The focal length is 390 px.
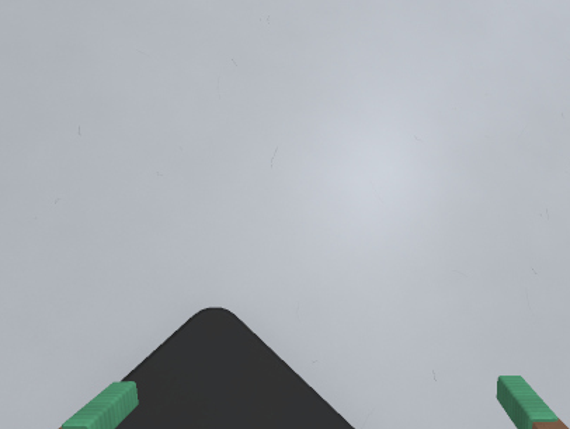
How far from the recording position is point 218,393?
0.132 m

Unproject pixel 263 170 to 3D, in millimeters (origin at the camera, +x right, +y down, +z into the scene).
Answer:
(-8, -18, 180)

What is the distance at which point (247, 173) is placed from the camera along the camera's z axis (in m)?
0.179

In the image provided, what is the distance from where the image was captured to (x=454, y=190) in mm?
185

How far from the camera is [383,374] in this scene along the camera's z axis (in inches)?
5.72

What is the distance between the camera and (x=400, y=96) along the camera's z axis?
0.679ft

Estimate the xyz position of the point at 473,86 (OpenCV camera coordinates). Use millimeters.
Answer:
(107, -71, 216)

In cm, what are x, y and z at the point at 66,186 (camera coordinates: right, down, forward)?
(-8.1, -0.9, 16.9)

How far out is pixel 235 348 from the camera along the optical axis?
0.455 ft

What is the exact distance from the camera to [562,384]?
0.148m

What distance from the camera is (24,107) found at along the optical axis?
0.598 feet

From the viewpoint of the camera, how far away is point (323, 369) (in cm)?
14.5
